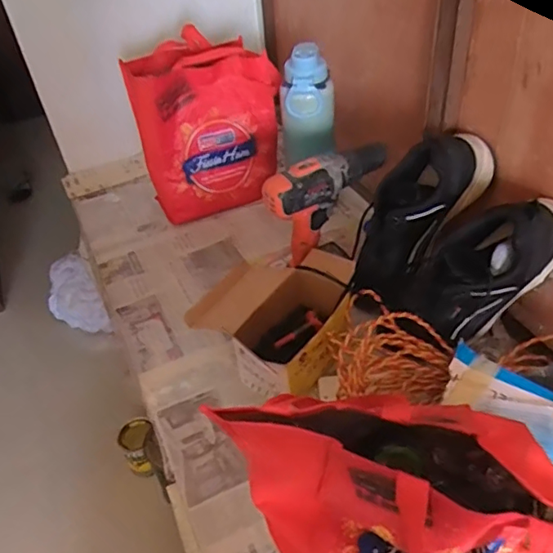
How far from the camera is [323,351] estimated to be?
0.713 metres

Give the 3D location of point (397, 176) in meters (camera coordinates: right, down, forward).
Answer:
(0.153, -0.126, 0.706)

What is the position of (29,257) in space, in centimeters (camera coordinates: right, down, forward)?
(-85.7, -6.5, 192.8)

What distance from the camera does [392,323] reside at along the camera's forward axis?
663 mm

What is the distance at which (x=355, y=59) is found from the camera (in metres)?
0.915

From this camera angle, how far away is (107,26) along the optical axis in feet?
3.509

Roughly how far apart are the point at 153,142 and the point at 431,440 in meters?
0.624

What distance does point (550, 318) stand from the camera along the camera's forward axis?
28.07 inches

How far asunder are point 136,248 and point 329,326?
1.405 ft

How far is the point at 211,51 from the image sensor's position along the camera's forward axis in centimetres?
84.4

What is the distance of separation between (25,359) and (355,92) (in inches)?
62.69

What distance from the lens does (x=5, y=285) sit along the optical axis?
6.212 feet

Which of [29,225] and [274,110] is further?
[29,225]

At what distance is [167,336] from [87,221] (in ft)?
1.046

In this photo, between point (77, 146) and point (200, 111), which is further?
point (77, 146)

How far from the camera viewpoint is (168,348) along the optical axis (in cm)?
80.6

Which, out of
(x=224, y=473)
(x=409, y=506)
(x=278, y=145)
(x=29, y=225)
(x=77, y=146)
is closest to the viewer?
(x=409, y=506)

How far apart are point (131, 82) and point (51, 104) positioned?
0.369m

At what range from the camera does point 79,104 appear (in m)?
1.193

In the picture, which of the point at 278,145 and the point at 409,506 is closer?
the point at 409,506

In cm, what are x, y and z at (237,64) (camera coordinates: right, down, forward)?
(-6.2, -33.1, 87.4)

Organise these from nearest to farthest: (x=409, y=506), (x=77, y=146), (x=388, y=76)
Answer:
1. (x=409, y=506)
2. (x=388, y=76)
3. (x=77, y=146)

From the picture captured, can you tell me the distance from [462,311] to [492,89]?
0.266m
